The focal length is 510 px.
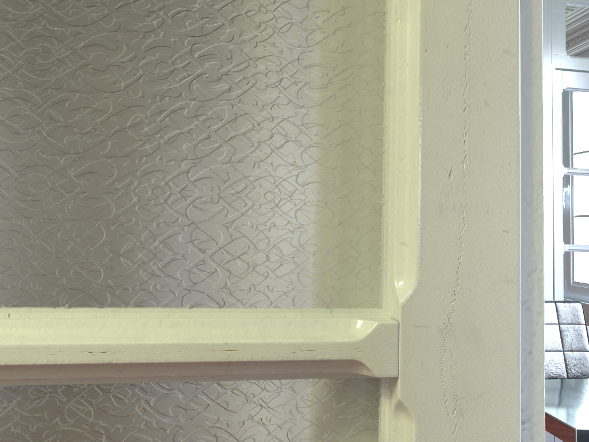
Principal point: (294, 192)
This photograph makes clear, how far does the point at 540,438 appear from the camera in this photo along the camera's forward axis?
319 mm

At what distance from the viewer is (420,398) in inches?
11.6

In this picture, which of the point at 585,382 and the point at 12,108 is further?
the point at 585,382

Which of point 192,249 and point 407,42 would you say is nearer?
point 192,249

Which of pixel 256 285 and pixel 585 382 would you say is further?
pixel 585 382

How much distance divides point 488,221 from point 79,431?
0.26 meters

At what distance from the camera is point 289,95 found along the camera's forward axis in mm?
307

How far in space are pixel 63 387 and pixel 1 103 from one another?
0.52 feet

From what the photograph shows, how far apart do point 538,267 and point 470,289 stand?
0.06 meters

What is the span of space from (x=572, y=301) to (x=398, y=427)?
8.39 ft

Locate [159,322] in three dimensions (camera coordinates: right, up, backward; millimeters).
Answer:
(-75, -72, -281)

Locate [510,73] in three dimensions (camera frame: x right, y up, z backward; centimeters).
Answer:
(13, 7, -32)

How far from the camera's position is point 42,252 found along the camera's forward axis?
28 cm

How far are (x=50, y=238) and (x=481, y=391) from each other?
0.86ft

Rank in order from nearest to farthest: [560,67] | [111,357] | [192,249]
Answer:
[111,357]
[192,249]
[560,67]

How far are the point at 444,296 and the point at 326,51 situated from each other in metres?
0.16

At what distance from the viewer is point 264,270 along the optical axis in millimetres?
298

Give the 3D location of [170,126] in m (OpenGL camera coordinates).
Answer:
(-0.07, 0.04, -0.29)

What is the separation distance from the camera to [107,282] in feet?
0.93

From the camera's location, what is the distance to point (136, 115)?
0.95 feet

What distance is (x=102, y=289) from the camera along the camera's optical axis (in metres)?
0.28

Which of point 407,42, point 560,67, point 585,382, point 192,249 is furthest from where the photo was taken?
point 560,67

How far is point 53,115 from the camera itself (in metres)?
0.28
